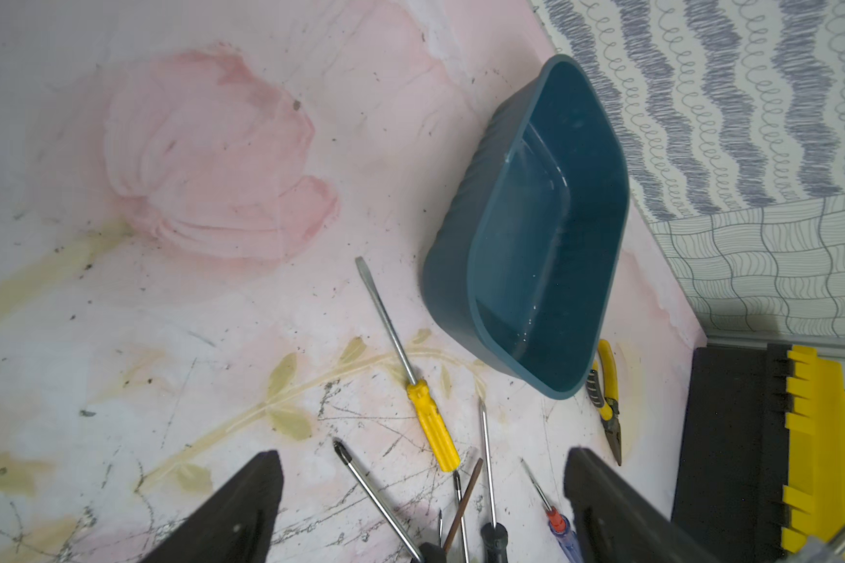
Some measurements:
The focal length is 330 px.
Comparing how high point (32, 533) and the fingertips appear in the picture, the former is lower.
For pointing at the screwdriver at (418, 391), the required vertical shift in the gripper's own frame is down.
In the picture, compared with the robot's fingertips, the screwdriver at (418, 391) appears higher.
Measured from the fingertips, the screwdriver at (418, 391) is 0.14 meters away.
